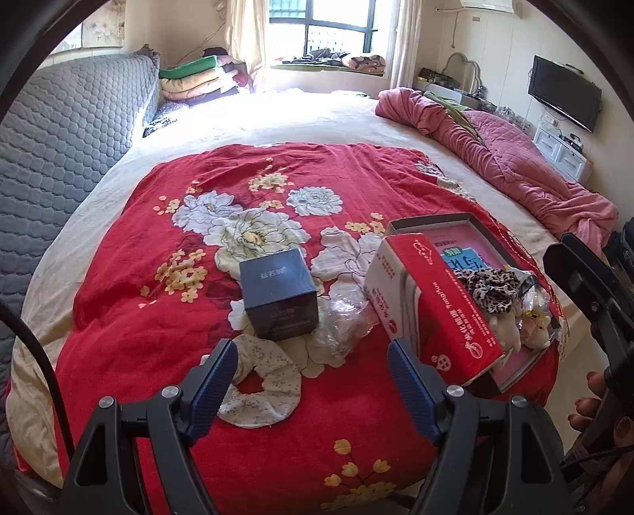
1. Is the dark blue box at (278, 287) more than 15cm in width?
no
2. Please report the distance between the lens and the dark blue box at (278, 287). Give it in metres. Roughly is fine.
0.24m
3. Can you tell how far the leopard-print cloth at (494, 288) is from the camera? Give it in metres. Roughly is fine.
0.24m
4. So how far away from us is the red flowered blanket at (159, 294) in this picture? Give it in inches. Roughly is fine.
12in
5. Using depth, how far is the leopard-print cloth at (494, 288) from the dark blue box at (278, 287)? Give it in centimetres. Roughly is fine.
26cm
